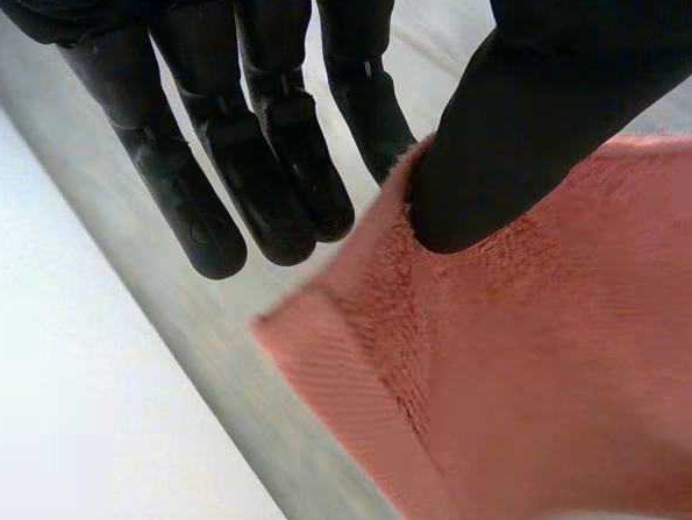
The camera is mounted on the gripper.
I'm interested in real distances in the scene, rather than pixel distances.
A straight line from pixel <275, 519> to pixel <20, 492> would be 0.273 m long.
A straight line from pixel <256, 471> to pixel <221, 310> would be 0.222 m long.
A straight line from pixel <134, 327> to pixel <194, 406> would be 0.152 m long.
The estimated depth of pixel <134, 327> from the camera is 0.656 m.
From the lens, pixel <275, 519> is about 0.545 m away.
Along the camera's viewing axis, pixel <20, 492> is 0.441 m out.
